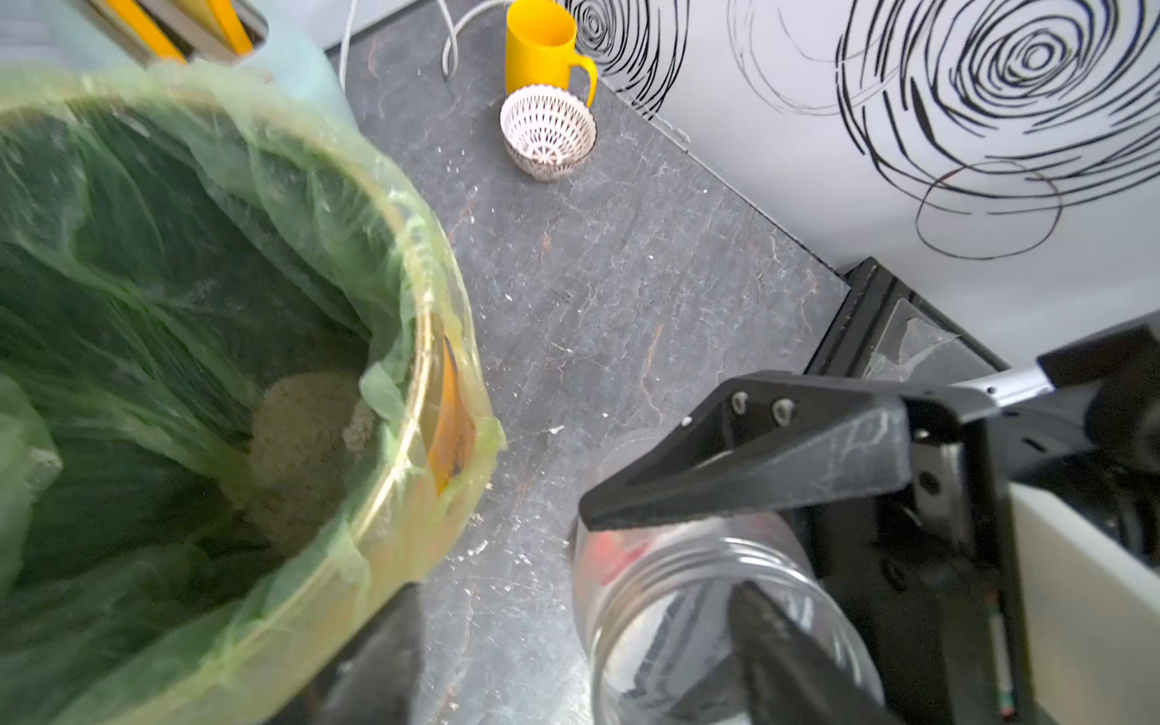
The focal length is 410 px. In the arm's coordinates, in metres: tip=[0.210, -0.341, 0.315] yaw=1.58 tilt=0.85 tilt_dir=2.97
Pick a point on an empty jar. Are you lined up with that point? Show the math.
Empty jar: at (678, 602)
Spot straight below the gripper: (509, 549)
Offset right in the image ≈ 0.024 m
Offset up in the image ≈ -0.002 m
Image right, in the arm's axes = (cos(yaw), sin(yaw)) = (cos(1.58), sin(1.58)) = (-0.009, 1.000)
Image up, in the arm's axes = (-sin(yaw), cos(yaw)) = (-1.000, -0.009)
Move = offset right × image right + offset up × image up = 0.024 × (-0.009, 1.000) + (-0.002) × (-1.000, -0.009) = (0.002, 0.024) m
Target = tip + move = (0.210, -0.341) + (0.002, 0.024) = (0.212, -0.317) m
Distance to move = √(0.002² + 0.024²) = 0.024 m
Lined up (within 0.02 m)? 0.024 ≥ 0.02, so no
